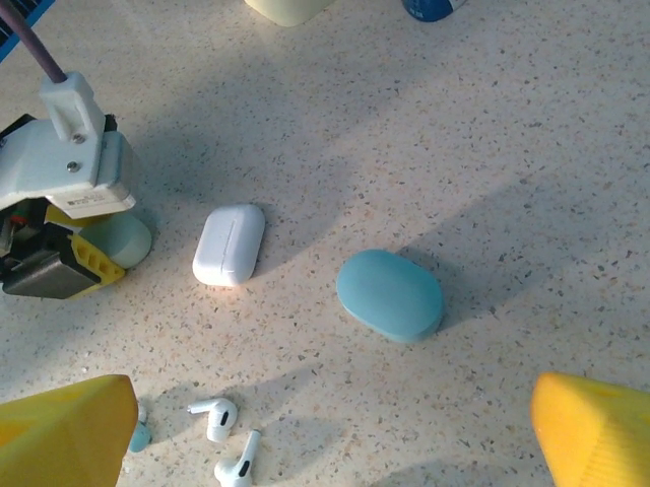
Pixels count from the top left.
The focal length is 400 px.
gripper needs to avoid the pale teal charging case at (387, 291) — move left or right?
Left.

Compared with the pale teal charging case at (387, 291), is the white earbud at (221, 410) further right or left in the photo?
Left.

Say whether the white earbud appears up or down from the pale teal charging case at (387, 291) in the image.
Down.

